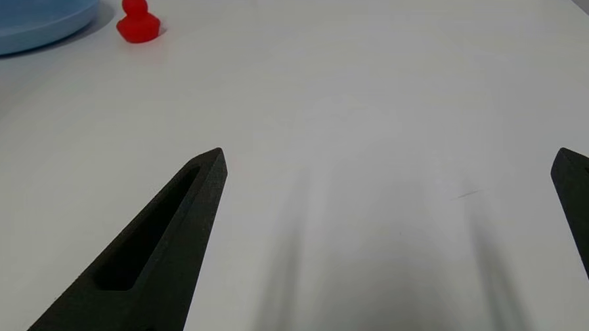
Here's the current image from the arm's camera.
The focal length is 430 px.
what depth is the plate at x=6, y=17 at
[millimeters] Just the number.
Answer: 505
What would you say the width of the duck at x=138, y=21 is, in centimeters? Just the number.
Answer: 3.8
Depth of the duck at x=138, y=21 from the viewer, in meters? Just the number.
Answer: 0.444
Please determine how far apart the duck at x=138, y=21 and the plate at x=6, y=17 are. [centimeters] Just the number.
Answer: 20.1
